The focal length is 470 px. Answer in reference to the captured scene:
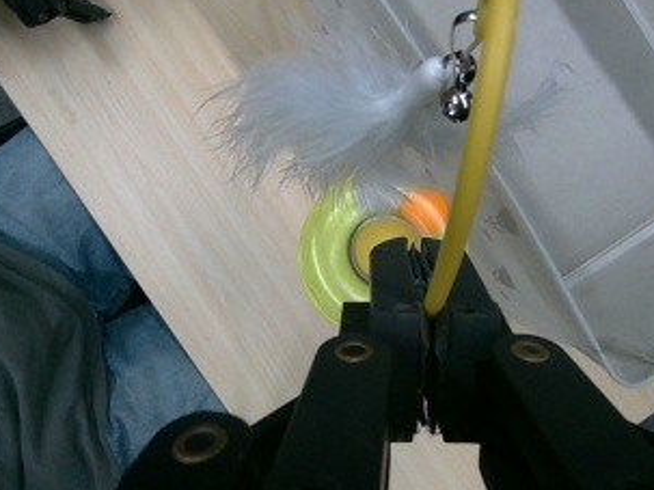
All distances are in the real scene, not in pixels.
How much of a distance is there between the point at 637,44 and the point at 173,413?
0.595 metres

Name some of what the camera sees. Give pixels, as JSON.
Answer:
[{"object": "orange ball", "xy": [424, 212]}, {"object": "white feather", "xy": [333, 109]}]

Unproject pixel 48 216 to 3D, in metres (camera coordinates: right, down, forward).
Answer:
(-0.277, -0.028, 0.498)

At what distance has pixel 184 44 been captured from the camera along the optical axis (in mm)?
468

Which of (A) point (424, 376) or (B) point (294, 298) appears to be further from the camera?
(B) point (294, 298)

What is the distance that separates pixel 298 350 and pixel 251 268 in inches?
3.62

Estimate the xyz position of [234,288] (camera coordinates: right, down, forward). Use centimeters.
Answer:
(-8.8, 4.2, 46.4)

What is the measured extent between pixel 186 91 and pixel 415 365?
44.6 cm

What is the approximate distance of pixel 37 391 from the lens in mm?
455

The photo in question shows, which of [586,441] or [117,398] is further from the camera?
[117,398]

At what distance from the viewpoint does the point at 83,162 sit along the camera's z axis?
475mm

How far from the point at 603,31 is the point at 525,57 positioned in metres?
0.082

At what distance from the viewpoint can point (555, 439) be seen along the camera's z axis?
5.2 centimetres

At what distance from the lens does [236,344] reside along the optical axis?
46.4cm

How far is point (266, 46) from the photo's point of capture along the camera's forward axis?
1.514 ft

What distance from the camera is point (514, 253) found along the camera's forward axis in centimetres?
28.2

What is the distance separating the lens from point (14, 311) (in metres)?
0.454

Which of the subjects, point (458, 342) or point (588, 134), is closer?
point (458, 342)
